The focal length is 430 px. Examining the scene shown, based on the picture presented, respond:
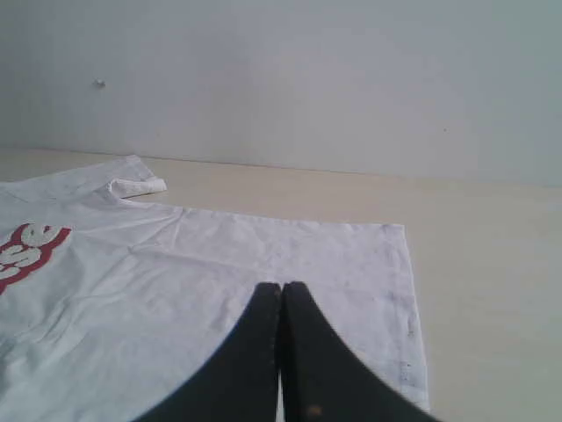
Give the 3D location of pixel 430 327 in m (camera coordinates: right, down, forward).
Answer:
(0.137, 0.121, 0.395)

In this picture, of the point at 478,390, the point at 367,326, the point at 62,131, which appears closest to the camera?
the point at 478,390

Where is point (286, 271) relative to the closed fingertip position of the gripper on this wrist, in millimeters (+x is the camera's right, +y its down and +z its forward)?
(6, 50, 348)

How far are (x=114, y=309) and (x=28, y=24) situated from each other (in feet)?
1.75

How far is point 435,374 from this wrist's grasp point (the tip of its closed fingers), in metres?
0.28

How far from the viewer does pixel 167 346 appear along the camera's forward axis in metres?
0.38

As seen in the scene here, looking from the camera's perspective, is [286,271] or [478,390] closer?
[478,390]

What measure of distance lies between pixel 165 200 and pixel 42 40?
0.35 m

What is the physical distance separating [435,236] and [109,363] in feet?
1.24

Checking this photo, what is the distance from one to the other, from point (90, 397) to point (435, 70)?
545 mm

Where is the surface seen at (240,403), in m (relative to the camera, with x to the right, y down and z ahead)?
(-0.006, 0.031, 0.065)

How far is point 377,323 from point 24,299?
1.116ft

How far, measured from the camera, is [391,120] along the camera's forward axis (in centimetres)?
63.7

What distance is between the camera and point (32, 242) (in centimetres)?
51.3

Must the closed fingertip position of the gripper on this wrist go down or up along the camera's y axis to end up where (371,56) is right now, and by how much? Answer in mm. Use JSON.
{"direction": "up", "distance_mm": 223}

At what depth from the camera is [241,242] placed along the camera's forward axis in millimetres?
518

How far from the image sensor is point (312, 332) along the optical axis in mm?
89

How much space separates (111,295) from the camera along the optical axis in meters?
0.43

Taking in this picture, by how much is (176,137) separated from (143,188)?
0.14 metres

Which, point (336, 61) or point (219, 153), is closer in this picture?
point (336, 61)

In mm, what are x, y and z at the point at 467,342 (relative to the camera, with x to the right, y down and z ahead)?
(163, 129, 380)

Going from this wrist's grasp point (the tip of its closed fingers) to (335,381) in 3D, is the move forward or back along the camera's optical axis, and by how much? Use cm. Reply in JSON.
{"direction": "back", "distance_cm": 4.8}

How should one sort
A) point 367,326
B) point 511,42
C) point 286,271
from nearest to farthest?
point 367,326
point 286,271
point 511,42

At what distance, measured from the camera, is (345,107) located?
0.64 m

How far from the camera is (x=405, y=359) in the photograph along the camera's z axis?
1.186 ft

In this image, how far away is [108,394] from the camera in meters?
0.34

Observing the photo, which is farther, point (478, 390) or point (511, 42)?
point (511, 42)
